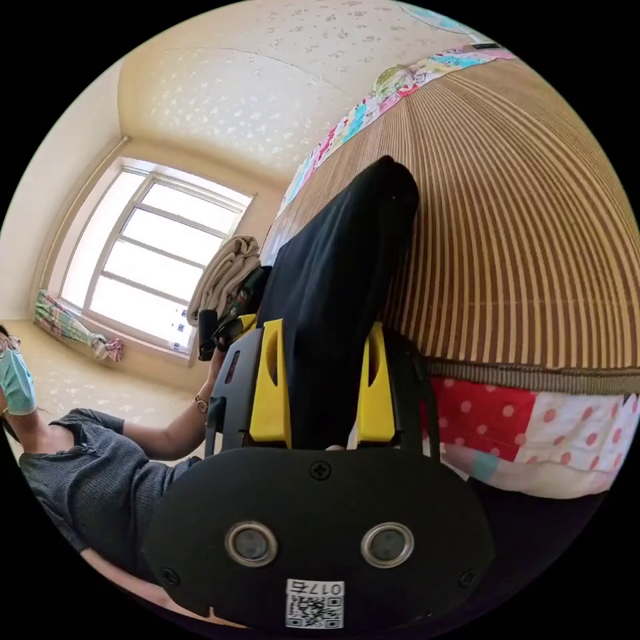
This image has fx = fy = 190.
**Question:** Is the spot at pixel x=476, y=391 more remote from the camera than the spot at pixel x=443, y=261? Yes or no?
**Answer:** No.

**Question:** Could you work out the distance between the spot at pixel x=429, y=201 and the spot at pixel x=476, y=391? Measure in cm.
**Answer:** I get 23.0cm.

**Question:** Distance, the spot at pixel x=203, y=371 to the spot at pixel x=351, y=175? Measure in cm.
**Answer:** Straight line: 229.8cm.

**Question:** the spot at pixel x=203, y=371 further from lens than the spot at pixel x=351, y=175
Yes or no?
**Answer:** Yes.

**Question:** Find the depth of the spot at pixel x=183, y=400. Measure in cm.
**Answer:** Estimated at 158.7cm.

